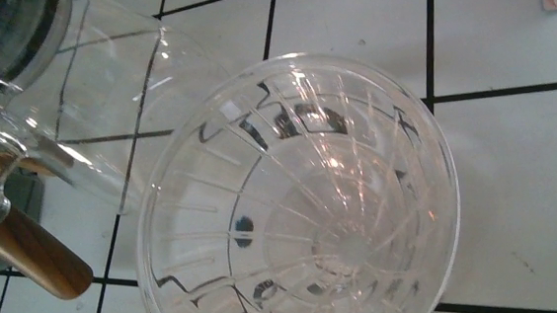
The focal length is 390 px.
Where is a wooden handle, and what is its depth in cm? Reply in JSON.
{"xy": [30, 248], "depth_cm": 17.9}
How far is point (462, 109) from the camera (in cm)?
18.7
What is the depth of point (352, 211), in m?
0.185
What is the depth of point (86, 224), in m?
0.267
